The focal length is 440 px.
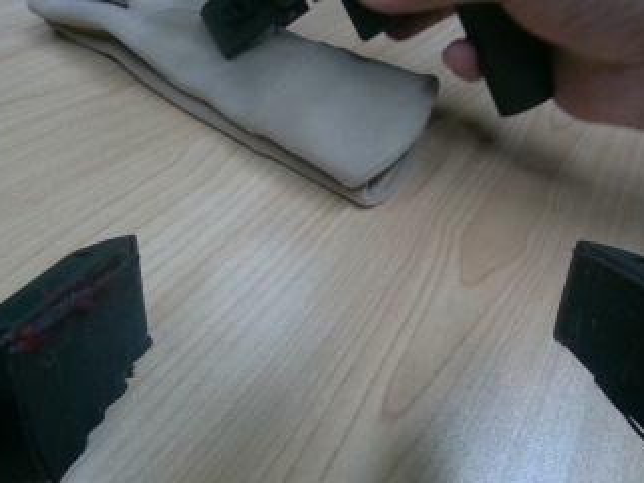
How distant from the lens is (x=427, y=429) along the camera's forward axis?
12.2 centimetres

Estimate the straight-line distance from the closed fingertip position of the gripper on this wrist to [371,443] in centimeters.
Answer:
4.8

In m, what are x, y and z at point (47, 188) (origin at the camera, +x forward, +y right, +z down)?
(0.173, -0.111, -0.022)

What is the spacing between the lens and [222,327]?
0.14 metres

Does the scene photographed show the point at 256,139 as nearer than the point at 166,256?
No

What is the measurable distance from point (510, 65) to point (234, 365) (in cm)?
14.9

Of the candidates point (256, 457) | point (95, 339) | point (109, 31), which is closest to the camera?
point (95, 339)

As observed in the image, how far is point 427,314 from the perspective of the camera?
14.9 cm

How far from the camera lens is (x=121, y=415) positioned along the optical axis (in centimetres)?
11.7

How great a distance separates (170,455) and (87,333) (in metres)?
0.06

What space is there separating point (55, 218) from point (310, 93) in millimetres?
113

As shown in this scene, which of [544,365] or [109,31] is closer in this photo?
[544,365]

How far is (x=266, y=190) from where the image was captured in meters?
0.18

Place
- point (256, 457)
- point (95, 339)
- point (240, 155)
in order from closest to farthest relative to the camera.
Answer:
point (95, 339), point (256, 457), point (240, 155)

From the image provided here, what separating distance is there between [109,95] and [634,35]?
22.4 centimetres

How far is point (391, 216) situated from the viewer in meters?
0.18

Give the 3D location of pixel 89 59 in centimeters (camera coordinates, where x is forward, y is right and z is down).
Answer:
(24.4, -13.3, -10.4)

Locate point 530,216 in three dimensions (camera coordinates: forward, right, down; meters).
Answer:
(0.186, 0.088, -0.011)

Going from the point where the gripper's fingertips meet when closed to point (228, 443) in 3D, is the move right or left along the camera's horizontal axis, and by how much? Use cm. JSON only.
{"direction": "left", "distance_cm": 3.1}

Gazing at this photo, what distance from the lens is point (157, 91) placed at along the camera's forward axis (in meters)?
0.22

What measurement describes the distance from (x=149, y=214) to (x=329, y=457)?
110 mm

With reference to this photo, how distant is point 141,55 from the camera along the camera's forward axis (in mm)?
218

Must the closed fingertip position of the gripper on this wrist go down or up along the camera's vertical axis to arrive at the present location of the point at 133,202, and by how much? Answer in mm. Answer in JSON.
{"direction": "up", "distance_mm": 23}

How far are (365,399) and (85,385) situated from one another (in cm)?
8.0

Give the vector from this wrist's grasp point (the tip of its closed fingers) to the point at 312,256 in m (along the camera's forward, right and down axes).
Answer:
(0.047, -0.010, -0.002)

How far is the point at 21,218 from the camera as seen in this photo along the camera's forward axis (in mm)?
161
